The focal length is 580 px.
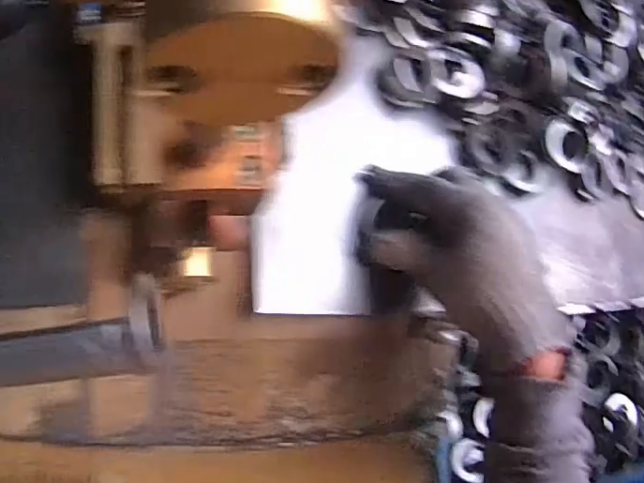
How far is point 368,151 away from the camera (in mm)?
493

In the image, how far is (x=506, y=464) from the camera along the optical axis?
37.6cm

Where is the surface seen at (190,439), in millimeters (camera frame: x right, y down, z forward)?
(-95, 156, 424)

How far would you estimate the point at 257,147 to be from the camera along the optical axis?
0.242 metres

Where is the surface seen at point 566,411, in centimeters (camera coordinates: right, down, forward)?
(18.0, 11.9, 37.1)

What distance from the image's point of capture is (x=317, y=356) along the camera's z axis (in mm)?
449

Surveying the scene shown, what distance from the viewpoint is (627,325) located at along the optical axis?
0.716 meters

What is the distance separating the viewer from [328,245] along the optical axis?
1.495 feet

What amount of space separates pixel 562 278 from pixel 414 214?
0.240m

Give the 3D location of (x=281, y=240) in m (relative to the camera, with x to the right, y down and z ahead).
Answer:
(-0.031, -0.001, 0.442)

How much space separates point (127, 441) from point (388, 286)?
0.239m

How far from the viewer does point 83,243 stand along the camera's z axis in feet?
1.311

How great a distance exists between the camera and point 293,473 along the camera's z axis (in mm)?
406

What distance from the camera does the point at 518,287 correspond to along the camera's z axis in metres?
0.382
